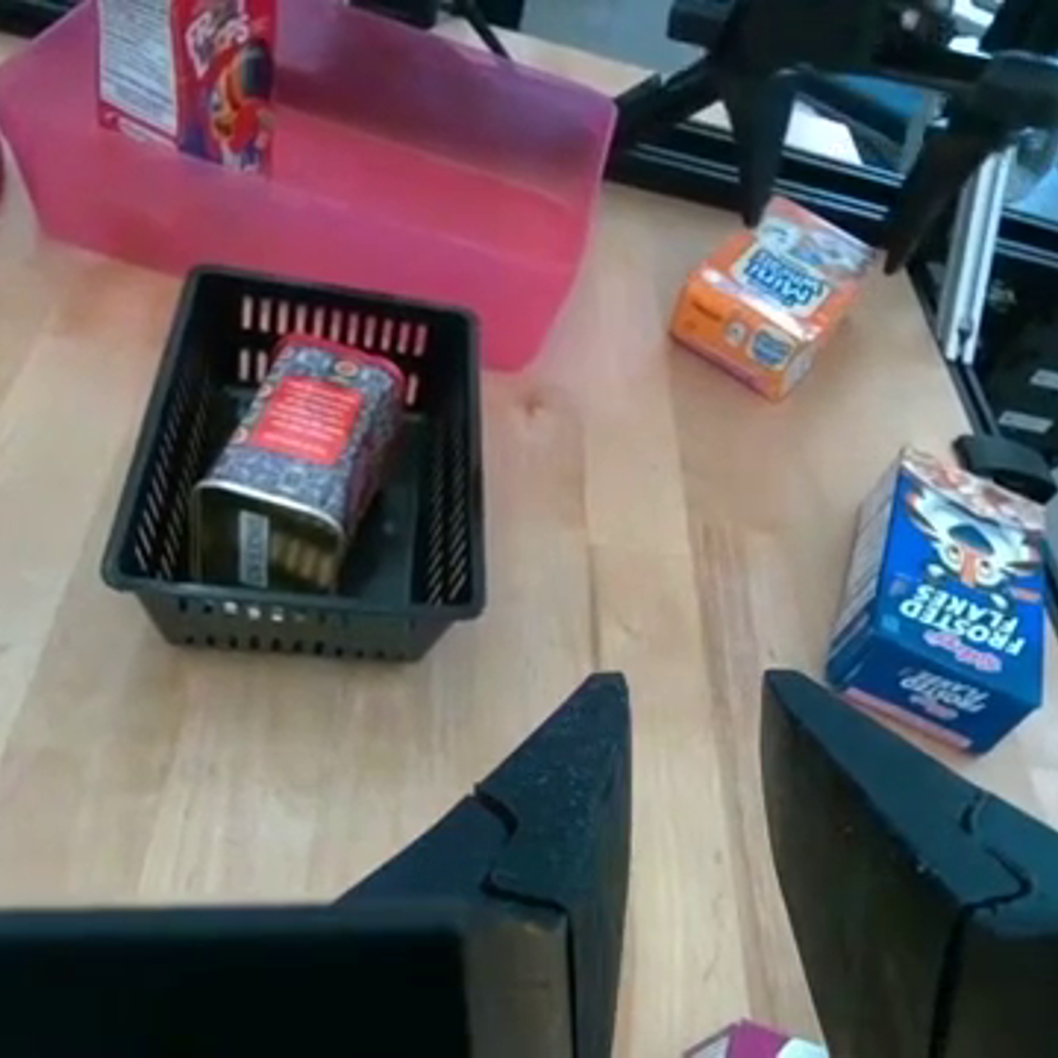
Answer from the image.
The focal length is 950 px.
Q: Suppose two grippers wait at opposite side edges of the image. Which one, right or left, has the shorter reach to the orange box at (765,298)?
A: Right.
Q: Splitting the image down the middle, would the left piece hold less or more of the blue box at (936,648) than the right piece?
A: Less.
